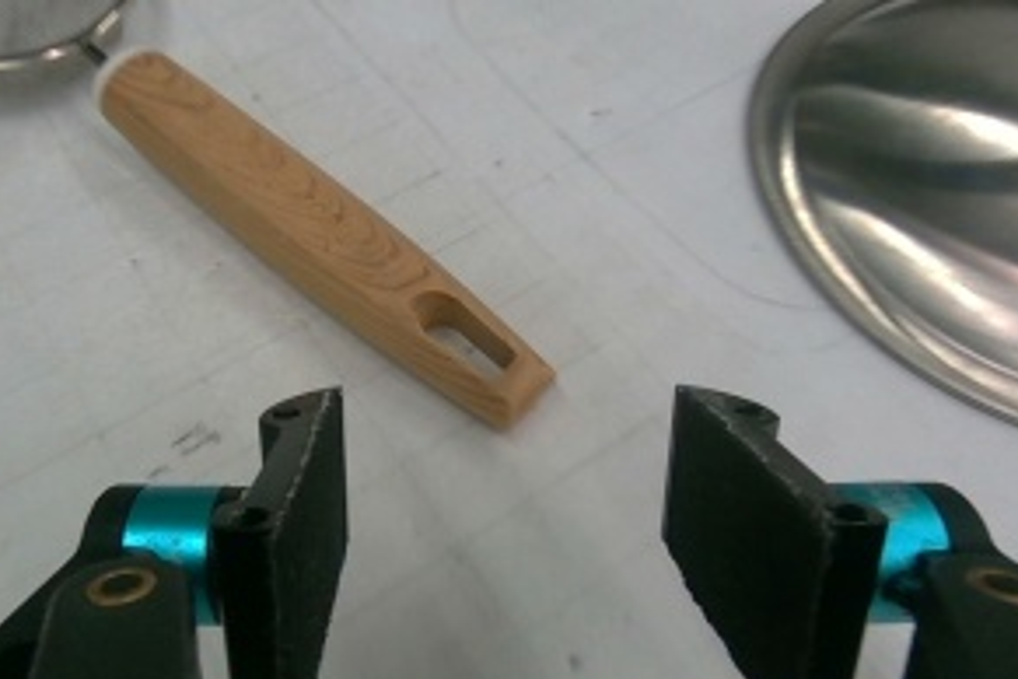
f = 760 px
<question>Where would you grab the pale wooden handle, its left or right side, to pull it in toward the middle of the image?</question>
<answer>right</answer>
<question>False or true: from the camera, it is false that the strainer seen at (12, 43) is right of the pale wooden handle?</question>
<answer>true</answer>
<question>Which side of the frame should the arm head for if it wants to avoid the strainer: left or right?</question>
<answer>right</answer>
